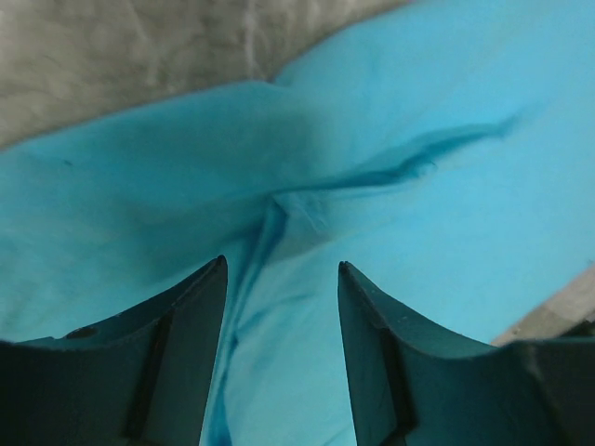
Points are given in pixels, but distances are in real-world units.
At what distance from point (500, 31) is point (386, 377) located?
0.583 ft

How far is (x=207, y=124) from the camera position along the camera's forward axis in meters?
0.131

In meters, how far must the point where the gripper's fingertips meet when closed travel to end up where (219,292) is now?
0.027

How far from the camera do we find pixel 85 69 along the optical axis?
0.109 metres

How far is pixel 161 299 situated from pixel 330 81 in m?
0.102

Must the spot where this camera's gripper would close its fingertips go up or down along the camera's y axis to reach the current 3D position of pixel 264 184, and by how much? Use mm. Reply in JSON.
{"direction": "up", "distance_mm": 35}

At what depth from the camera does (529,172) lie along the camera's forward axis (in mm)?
248

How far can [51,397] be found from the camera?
4.9 cm

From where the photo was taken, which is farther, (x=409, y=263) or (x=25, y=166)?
(x=409, y=263)

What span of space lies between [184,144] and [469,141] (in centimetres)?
15.3

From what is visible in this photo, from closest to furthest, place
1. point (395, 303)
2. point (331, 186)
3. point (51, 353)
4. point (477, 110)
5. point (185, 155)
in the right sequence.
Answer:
point (51, 353)
point (395, 303)
point (185, 155)
point (331, 186)
point (477, 110)

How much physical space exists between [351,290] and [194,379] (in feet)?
0.177

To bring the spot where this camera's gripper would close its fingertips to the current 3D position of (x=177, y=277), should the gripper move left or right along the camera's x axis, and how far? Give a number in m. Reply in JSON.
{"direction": "left", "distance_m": 0.045}

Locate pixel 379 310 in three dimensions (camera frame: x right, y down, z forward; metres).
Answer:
(0.021, 0.022, 0.092)

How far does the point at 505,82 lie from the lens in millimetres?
191

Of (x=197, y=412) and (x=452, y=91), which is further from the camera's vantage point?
(x=452, y=91)

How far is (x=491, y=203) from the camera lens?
0.802 ft

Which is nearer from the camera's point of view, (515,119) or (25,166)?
(25,166)

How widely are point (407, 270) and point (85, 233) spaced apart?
18.6 cm

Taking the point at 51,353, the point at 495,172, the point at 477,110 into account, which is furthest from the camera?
the point at 495,172

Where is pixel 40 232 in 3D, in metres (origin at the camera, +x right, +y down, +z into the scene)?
(-0.086, 0.002, 0.121)

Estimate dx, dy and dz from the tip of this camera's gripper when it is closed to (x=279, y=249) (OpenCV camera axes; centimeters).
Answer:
(-0.2, -0.6, 2.6)

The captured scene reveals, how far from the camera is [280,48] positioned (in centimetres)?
13.2

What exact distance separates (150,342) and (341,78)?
0.388 feet

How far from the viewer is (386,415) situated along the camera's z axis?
0.232ft

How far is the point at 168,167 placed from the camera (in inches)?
5.17

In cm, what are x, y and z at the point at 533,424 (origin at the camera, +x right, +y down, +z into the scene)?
(2.2, 1.8, 3.3)
